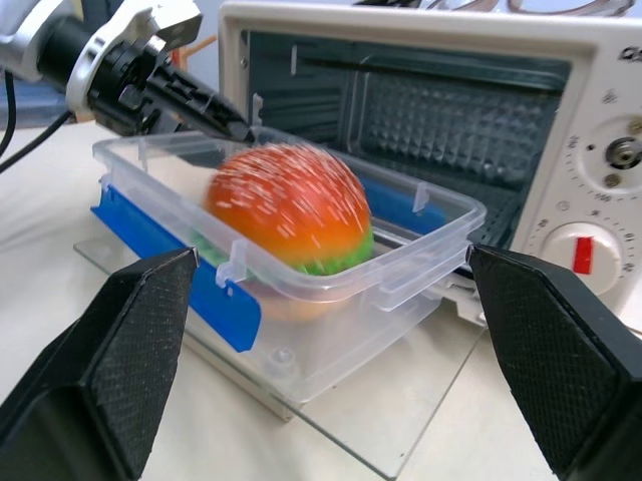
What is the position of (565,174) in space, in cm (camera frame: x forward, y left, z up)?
(21.5, -13.7, 3.5)

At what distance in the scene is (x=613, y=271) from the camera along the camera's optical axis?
208 mm

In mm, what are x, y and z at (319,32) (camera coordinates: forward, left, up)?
(283, -3, 149)

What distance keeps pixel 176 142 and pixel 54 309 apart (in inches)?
5.59

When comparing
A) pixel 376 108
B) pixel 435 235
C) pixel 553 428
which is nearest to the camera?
pixel 553 428

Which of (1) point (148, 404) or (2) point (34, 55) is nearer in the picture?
(1) point (148, 404)

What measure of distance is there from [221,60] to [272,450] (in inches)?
11.04

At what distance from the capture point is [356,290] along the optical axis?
0.149m

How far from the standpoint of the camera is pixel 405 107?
1.281ft

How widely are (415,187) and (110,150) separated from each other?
19.3 cm

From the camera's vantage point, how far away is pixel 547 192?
222 mm

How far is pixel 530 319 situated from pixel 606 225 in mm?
182

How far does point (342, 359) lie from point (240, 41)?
251 millimetres

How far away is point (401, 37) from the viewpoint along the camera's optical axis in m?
0.253

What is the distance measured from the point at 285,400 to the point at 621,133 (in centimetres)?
22.4

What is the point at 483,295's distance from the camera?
96mm

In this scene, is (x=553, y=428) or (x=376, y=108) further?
(x=376, y=108)

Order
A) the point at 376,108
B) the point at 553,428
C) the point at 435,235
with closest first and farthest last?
the point at 553,428 < the point at 435,235 < the point at 376,108

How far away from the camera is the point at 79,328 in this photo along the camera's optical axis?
0.207 feet

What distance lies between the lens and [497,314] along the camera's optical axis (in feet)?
0.288

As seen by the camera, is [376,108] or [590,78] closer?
[590,78]

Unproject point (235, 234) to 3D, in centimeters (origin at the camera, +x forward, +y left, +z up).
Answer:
(15.7, 3.2, 0.2)

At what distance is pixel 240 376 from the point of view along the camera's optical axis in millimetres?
230
